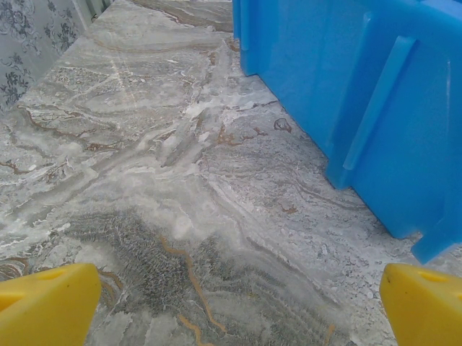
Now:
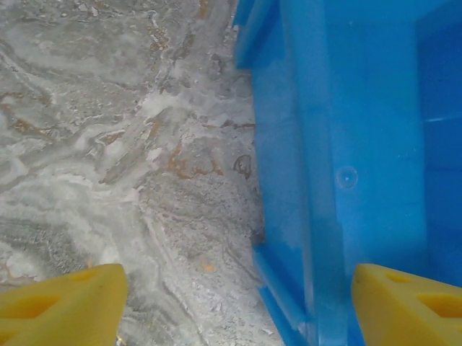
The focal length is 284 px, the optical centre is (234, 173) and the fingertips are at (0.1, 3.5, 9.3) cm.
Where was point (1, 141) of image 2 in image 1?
[77, 160]
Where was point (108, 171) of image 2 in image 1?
[168, 157]
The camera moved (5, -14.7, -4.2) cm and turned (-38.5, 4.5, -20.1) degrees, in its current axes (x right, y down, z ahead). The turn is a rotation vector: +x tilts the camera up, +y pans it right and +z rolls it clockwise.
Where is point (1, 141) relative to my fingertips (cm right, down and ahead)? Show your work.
Same point in image 1: (77, 160)
Lens distortion: small
With the camera's turn undone = (77, 160) rotated by (38.5, -4.5, 20.1) degrees = (33, -182)
Parallax in y = -182 - 141 = -323 px
Pixels from centre = -182 - 173 = -355 px
Depth = (focal length · move down - pixels from centre · move ahead) / parallax = (284 · (-14.7) - (-355) · (-4.2)) / (-323) = (-4174.8 - 1491) / (-323) = -5665.8 / (-323) = 17.5 cm
Right of the camera = (x - centre x) · depth / focal length = (1 - 234) · 17.5 / 284 = -14.4 cm
Down from the camera = (y - centre y) · depth / focal length = (141 - 173) · 17.5 / 284 = -2.0 cm
From the fingertips = (right, down, depth) - fingertips = (-14.4, -2.0, 17.5) - (0.1, 3.5, 9.3) = (-14.5, -5.5, 8.2) cm
Between the fingers? no
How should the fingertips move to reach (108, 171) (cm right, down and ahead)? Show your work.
Same point in image 1: (168, 157)
Lens distortion: small
With the camera's turn undone = (168, 157) rotated by (38.5, -4.5, 20.1) degrees = (171, -121)
Parallax in y = -121 - 171 = -292 px
Pixels from centre = -121 - 173 = -294 px
Depth = (focal length · move down - pixels from centre · move ahead) / parallax = (284 · (-14.7) - (-294) · (-4.2)) / (-292) = (-4174.8 - 1234.8) / (-292) = -5409.6 / (-292) = 18.5 cm
Right of the camera = (x - centre x) · depth / focal length = (108 - 234) · 18.5 / 284 = -8.2 cm
Down from the camera = (y - centre y) · depth / focal length = (171 - 173) · 18.5 / 284 = -0.1 cm
From the fingertips = (right, down, depth) - fingertips = (-8.2, -0.1, 18.5) - (0.1, 3.5, 9.3) = (-8.3, -3.6, 9.2) cm
Between the fingers? no
